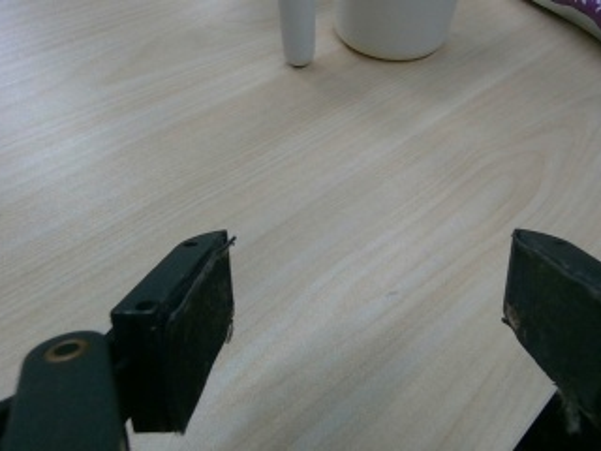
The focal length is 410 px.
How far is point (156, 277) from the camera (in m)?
0.08
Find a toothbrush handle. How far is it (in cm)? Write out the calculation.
Location: (297, 59)
Edges: (282, 33), (314, 33)
Apparent span = 314 - 282 = 32 px
Real span ~ 1.6 cm
Distance = focal length * real span / apparent span = 410 * 1.6 / 32 = 20.5 cm
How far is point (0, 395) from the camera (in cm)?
12.1
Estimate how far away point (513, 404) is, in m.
0.13
